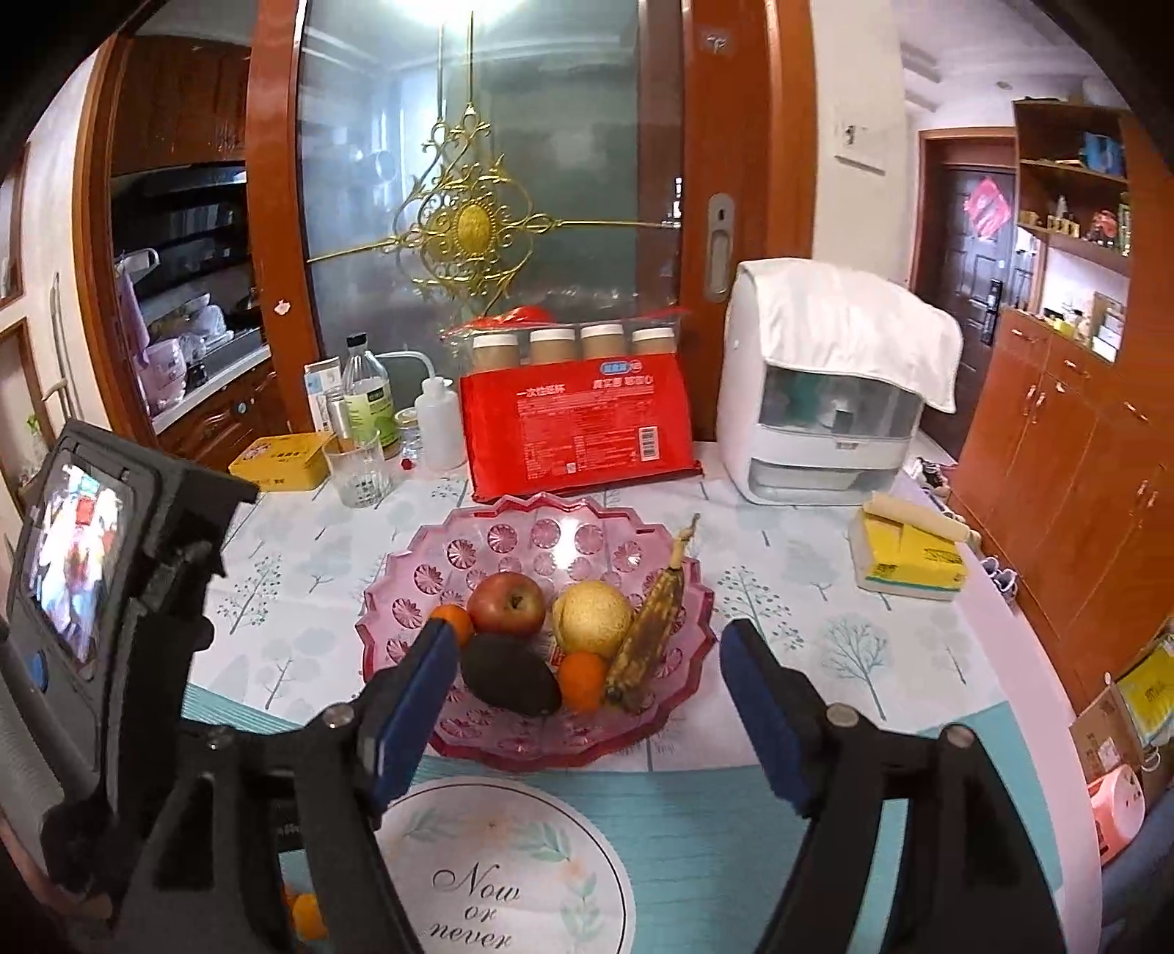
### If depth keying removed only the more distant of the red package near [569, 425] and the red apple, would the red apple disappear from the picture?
No.

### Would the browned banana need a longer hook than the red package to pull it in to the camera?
No.

